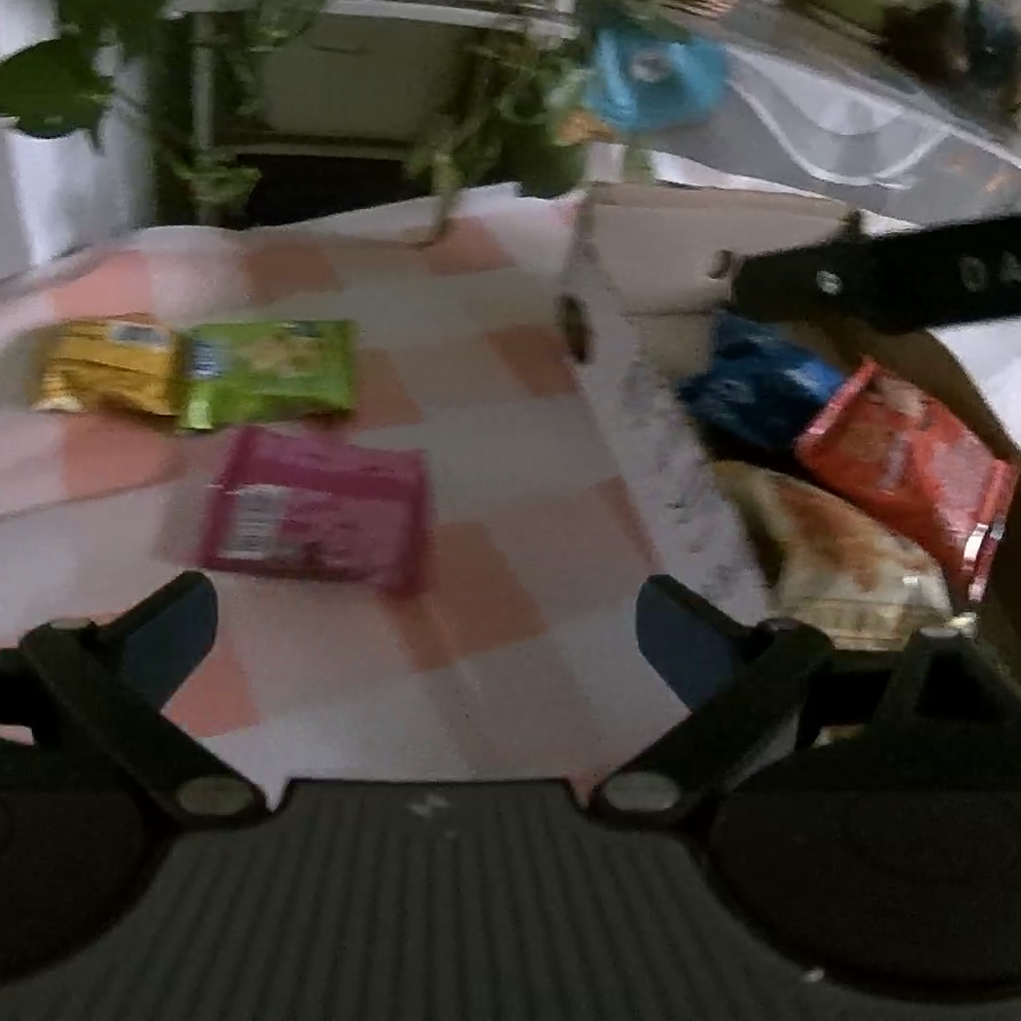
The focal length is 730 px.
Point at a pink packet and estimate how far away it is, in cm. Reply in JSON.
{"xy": [316, 512], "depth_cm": 27.1}
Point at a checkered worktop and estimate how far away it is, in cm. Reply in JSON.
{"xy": [515, 633], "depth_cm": 26.0}
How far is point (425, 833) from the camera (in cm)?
5.5
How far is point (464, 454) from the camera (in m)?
0.320
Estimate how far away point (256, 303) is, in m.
0.382
